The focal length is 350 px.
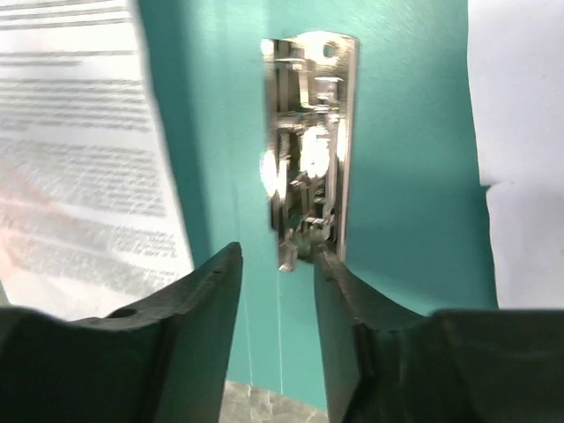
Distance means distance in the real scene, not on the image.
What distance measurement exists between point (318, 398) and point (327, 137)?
15.7 cm

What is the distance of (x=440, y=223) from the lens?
0.454ft

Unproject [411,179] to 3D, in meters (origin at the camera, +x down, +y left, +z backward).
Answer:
(-0.012, -0.048, -0.135)

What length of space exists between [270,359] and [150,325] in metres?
0.160

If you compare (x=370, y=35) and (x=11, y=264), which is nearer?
(x=370, y=35)

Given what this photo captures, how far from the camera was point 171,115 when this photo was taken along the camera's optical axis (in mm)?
163

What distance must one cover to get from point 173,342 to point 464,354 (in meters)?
0.052

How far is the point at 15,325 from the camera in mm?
33

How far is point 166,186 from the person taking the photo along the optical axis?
0.595ft

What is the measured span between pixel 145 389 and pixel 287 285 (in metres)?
0.123

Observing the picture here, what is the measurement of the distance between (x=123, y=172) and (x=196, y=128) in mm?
56

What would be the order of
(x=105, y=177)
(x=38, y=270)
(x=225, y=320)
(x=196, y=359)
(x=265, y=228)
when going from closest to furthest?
(x=196, y=359), (x=225, y=320), (x=265, y=228), (x=105, y=177), (x=38, y=270)

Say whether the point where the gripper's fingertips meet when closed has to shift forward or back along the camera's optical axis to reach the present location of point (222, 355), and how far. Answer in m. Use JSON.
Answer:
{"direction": "back", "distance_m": 0.041}

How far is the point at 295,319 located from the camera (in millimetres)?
187

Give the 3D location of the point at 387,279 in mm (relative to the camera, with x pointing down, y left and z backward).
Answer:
(32, -44, -157)

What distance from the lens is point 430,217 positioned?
139 mm

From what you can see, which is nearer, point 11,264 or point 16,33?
point 16,33

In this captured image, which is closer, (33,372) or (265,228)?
(33,372)

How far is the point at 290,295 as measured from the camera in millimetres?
181

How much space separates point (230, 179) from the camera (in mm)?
166

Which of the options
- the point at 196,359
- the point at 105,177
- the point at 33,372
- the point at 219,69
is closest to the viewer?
the point at 33,372

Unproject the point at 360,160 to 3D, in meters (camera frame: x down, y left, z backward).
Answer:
(-0.020, -0.029, -0.140)

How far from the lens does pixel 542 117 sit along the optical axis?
111mm

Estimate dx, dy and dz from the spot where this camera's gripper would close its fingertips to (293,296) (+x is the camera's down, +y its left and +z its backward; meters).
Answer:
(0.027, -0.007, -0.032)

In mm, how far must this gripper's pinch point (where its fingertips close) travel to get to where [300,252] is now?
18

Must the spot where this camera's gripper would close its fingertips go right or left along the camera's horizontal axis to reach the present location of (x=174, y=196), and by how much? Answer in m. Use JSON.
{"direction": "left", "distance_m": 0.055}

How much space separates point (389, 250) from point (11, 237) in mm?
267
